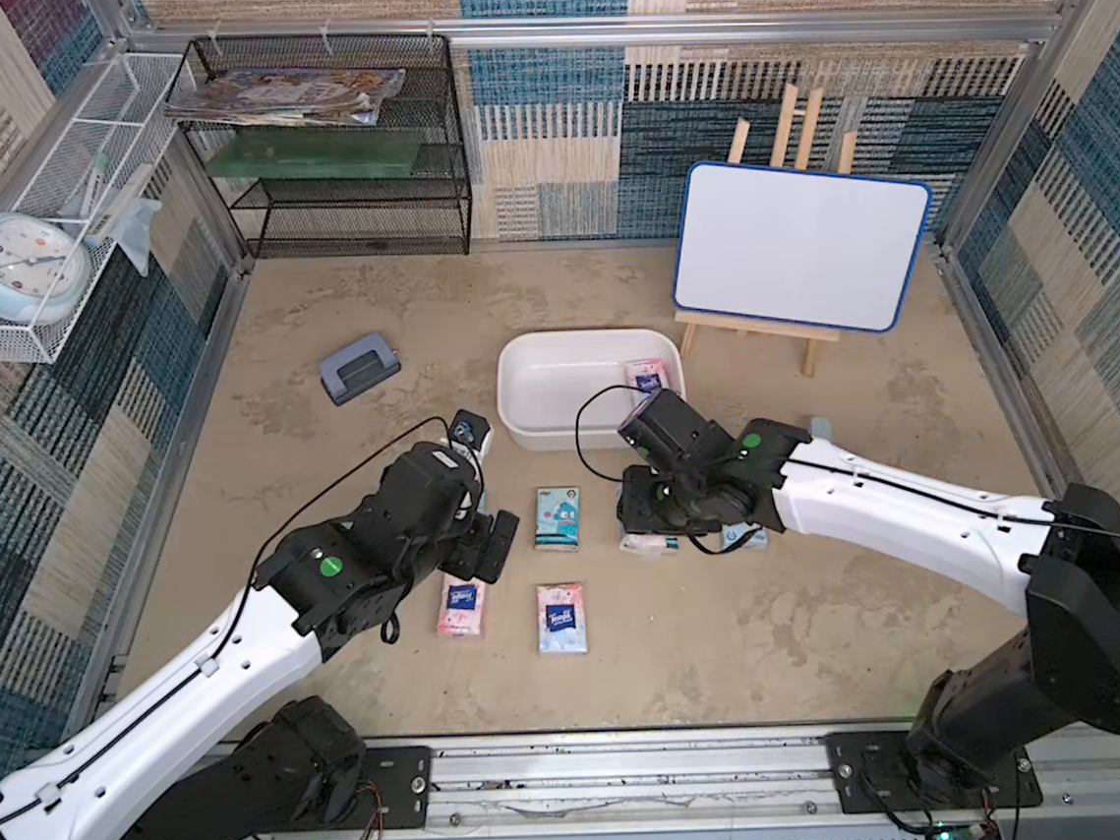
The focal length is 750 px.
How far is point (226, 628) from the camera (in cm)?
48.8
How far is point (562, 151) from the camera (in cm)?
113.4
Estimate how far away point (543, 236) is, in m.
1.253
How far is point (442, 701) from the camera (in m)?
0.803
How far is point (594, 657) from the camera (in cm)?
82.9
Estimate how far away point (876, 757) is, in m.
0.757
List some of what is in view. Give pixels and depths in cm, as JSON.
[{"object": "white round clock", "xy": [28, 268], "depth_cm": 68.4}, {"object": "black wire mesh shelf", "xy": [322, 145], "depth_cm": 109.3}, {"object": "blue framed whiteboard", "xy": [750, 240], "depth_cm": 95.4}, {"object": "green board on shelf", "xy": [241, 151], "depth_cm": 103.1}, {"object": "colourful magazine on shelf", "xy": [316, 95], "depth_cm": 87.2}]
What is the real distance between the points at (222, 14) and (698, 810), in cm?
106.0
